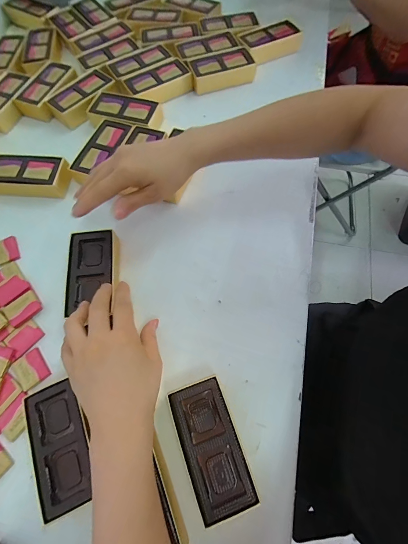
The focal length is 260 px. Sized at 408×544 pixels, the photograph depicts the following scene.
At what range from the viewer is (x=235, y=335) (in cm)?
31.3

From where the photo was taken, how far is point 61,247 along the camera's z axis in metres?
0.364

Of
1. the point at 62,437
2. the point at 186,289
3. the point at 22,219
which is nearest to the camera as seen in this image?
the point at 62,437

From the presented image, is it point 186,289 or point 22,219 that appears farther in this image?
point 22,219

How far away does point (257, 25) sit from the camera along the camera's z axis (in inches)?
19.26

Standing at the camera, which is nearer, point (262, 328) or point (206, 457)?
point (206, 457)

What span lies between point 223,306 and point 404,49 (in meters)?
0.722

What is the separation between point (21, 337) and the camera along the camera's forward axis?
0.317 metres

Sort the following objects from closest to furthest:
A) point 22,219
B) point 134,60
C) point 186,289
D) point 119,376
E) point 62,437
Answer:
1. point 119,376
2. point 62,437
3. point 186,289
4. point 22,219
5. point 134,60

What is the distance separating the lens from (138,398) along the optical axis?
22.6 cm

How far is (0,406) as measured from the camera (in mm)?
289

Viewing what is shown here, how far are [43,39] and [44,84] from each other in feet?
0.404

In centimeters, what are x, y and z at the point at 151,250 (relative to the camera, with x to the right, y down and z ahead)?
(-7.2, -2.9, 35.4)

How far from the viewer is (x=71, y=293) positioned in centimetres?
30.7

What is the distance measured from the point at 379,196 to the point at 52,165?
132.5 centimetres

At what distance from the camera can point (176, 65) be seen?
0.462m

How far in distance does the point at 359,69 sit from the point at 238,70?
44.3 cm

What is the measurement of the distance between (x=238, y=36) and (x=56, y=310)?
1.904 feet

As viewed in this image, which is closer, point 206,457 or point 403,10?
point 206,457

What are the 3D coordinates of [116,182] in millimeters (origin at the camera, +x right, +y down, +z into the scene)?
(-94, -96, 276)

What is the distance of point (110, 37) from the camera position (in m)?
0.500

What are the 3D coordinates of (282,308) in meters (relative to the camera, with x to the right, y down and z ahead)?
(0.098, 0.046, 0.321)

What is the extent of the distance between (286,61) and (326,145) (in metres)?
0.307
